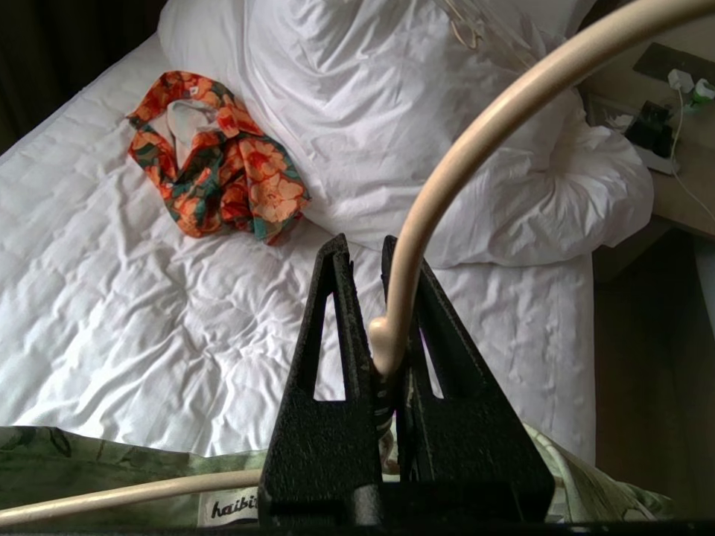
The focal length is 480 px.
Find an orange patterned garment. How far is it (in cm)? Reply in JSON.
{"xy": [219, 170], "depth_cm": 82.9}
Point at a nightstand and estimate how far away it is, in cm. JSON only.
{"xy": [688, 201], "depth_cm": 136.8}
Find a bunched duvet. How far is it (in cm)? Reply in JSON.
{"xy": [448, 111], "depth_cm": 79.3}
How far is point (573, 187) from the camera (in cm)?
95.0
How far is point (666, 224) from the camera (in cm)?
133.7
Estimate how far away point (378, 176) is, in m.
0.834
